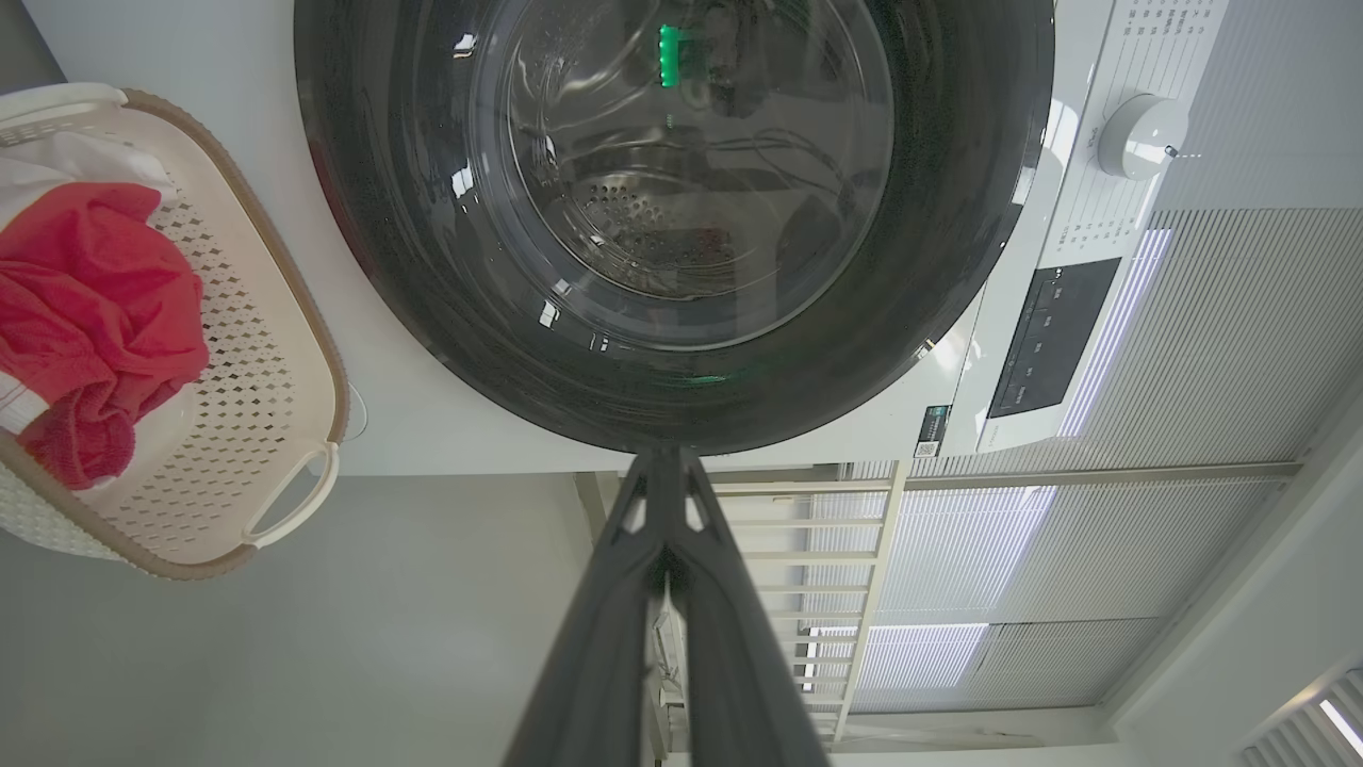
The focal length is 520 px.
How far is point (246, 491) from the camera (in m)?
0.380
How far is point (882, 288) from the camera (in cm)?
37.3
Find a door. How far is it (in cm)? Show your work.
Pixel: (426, 298)
Edge pixels: (346, 227), (1012, 227)
Size in pixels = 1012 - 346 = 666 px
Actual size: about 45.0 cm
Depth = focal length * actual size / size in pixels = 520 * 45.0 / 666 = 35.1 cm
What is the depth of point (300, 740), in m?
0.526
